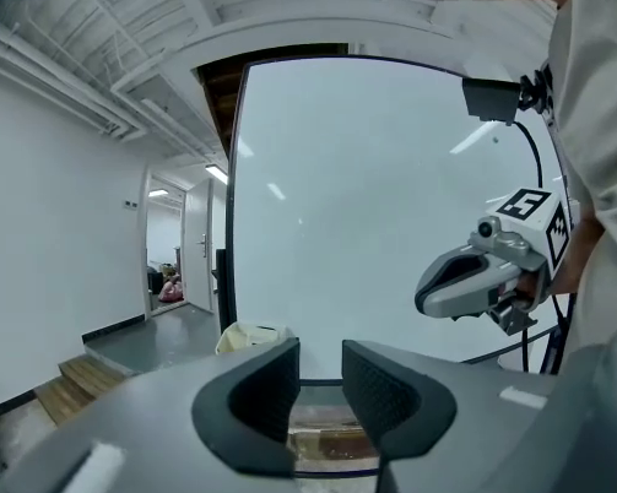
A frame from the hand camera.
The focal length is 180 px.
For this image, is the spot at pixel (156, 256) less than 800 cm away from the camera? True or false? True
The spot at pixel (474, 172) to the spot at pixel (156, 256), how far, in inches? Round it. 192
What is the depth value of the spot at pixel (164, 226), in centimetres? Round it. 367
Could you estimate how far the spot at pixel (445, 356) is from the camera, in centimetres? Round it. 34
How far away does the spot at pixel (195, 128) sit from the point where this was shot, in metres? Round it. 1.91
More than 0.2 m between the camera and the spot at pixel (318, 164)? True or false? True
